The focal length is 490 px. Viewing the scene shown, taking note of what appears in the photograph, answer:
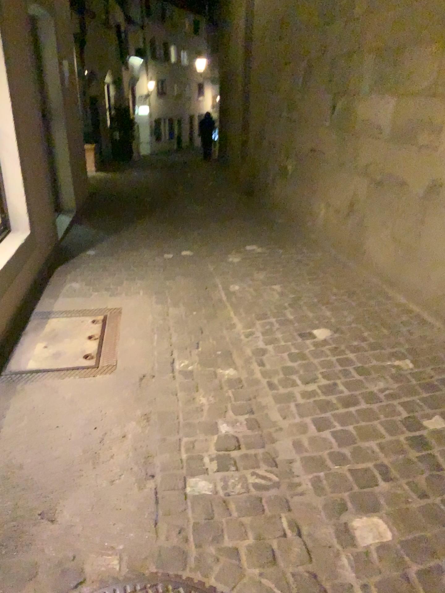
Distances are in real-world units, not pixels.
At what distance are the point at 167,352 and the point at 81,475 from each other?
0.98 m

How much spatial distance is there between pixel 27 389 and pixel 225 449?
3.36 ft

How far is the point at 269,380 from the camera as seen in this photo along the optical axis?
246 centimetres

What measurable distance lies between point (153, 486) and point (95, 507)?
0.21 m

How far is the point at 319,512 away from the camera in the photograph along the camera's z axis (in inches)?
66.4

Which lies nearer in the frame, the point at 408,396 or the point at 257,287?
the point at 408,396

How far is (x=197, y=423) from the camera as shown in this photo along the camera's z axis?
213 cm

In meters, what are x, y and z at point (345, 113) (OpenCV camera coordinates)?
(1.08, -1.55, 4.30)

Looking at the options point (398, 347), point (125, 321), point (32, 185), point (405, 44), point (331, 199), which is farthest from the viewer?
point (331, 199)

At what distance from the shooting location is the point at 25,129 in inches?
137

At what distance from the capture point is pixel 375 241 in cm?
376

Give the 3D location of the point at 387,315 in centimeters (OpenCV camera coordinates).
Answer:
(104, 16, 308)

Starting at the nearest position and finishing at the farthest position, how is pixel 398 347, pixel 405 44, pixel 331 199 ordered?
pixel 398 347 < pixel 405 44 < pixel 331 199

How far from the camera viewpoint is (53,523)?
64.1 inches

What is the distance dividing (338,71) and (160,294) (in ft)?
8.68

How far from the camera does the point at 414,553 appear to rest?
60.0 inches

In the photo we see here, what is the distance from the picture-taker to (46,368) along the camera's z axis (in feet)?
8.27

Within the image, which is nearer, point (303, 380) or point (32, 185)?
point (303, 380)

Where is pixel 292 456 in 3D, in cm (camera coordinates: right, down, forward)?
(28, 66, 195)

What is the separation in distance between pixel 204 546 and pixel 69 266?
2.94 m

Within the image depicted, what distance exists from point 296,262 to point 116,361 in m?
2.05

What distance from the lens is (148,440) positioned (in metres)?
2.02

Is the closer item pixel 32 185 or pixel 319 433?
pixel 319 433
